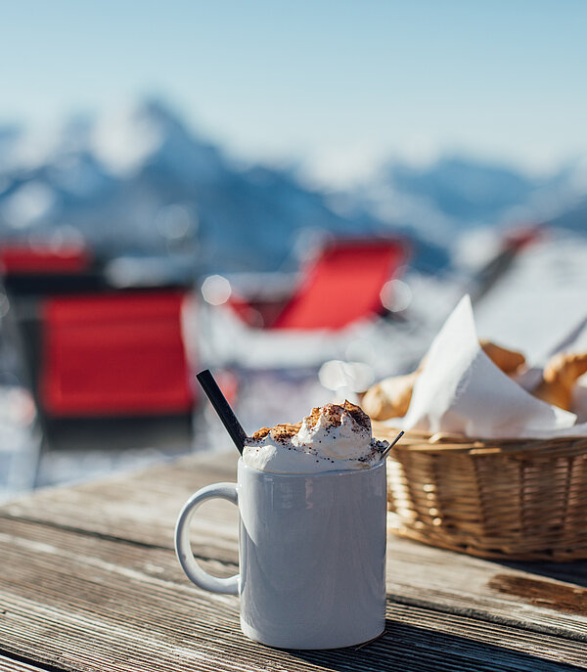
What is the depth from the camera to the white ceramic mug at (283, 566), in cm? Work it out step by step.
Edge pixels: (174, 550), (386, 550)
Actual size parallel to the image plane ≈ 12.8 cm
Apparent size = 386 - 174 = 212 px
Focal length ≈ 810 px
Depth = focal length * actual size / apparent size = 810 * 12.8 / 212 = 48.9 cm
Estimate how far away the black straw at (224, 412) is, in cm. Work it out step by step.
Edge pixels: (201, 371), (244, 446)
Actual size parallel to the image plane ≈ 5.6 cm
Apparent size = sqrt((244 - 201)^2 + (446 - 371)^2) = 86 px
Depth = focal length * actual size / apparent size = 810 * 5.6 / 86 = 52.7 cm
